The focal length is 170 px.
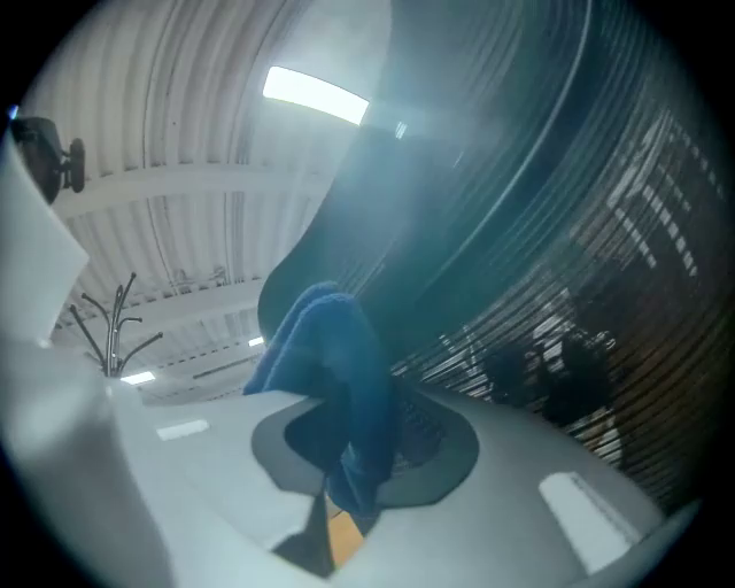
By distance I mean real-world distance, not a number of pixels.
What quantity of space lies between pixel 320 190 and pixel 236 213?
92.9cm

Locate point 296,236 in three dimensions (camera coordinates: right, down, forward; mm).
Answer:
(-991, -755, 2199)

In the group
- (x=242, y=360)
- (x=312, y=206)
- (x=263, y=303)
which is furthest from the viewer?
(x=242, y=360)

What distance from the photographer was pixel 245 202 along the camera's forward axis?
1439mm

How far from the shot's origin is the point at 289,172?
4.591 ft

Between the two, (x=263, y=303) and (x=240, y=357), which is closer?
(x=263, y=303)

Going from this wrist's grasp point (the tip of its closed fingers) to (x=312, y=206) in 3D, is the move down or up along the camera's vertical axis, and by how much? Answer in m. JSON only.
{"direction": "up", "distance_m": 1.114}

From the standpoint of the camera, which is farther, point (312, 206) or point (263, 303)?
point (312, 206)

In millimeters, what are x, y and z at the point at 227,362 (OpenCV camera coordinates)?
(-3312, 1652, 3232)

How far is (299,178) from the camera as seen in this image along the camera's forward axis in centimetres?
137.4

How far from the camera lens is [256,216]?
5.369ft

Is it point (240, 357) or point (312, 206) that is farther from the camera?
point (240, 357)

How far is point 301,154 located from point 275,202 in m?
0.586

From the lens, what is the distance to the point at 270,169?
1288 mm

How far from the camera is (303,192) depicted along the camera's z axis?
4.970 ft

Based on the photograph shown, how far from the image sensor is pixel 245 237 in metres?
1.730

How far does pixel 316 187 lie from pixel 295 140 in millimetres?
504

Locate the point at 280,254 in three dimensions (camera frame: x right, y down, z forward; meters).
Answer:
(-1.254, -0.524, 2.263)

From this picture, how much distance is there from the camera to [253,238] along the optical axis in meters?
1.808

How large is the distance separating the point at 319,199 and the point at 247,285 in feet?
5.148

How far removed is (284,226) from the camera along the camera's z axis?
196.7 cm

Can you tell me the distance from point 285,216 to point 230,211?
2.055ft

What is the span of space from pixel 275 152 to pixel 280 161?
112mm

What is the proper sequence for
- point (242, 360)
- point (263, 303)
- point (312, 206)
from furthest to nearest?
point (242, 360) > point (312, 206) > point (263, 303)

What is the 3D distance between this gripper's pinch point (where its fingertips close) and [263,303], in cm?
13.6

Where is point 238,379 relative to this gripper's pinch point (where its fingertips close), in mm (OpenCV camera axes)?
(-3356, 2197, 3436)
